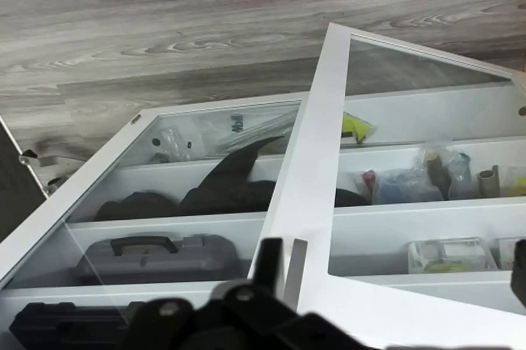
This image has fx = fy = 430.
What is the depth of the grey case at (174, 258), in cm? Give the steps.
Actual size ≈ 34.9 cm
Endpoints: (80, 261), (238, 257)
Size in pixels = √((238 - 80)² + (261 - 257)²) = 158 px
Depth = focal length × actual size / size in pixels = 430 × 34.9 / 158 = 95.0 cm
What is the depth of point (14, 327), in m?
0.764
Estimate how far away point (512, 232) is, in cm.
86.2
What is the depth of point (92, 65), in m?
1.524
